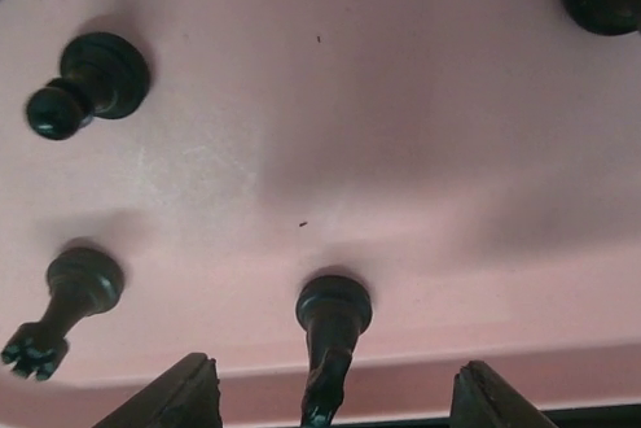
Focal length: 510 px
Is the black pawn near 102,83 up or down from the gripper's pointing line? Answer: up
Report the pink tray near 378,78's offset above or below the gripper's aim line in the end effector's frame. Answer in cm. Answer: 5.3 centimeters up
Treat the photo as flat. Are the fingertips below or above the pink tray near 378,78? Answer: below
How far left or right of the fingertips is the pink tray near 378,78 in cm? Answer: 0.7 centimeters right
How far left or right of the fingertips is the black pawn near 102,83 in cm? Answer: 4.1 centimeters left
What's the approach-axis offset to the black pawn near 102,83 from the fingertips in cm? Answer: 1.5 centimeters
